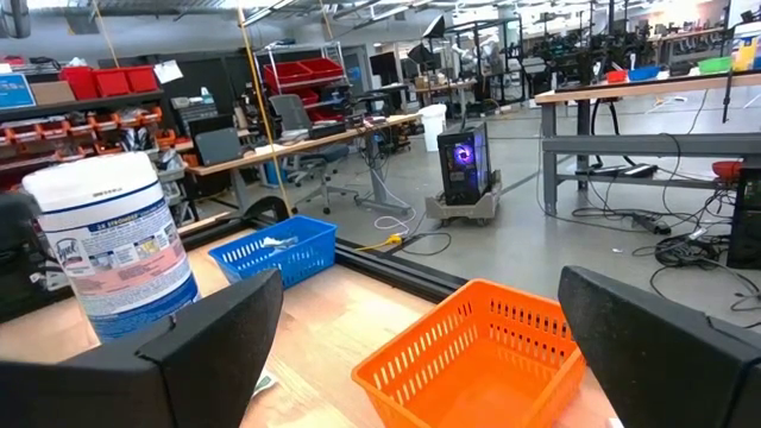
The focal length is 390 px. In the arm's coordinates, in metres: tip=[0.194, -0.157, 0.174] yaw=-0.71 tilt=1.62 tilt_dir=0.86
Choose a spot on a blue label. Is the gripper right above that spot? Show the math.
Blue label: pixel (113, 243)
Spot straight below the gripper: below the image
Error right in the image ≈ -0.238 m
Error up in the image ≈ 0.187 m
Image right, in the arm's axes = (cos(yaw), sin(yaw)) = (cos(-0.71), sin(-0.71)) = (0.758, -0.652)
Image up, in the arm's axes = (-sin(yaw), cos(yaw)) = (0.652, 0.758)
Move = error right · image right + error up · image up = -0.238 · (0.758, -0.652) + 0.187 · (0.652, 0.758) = (-0.058, 0.297) m
Goal = tip + move = (0.194, -0.157) + (-0.058, 0.297) = (0.136, 0.140) m
Distance to move = √((-0.058)² + 0.297²) = 0.303 m
Lined up (within 0.02 m)? 0.303 ≥ 0.02, so no
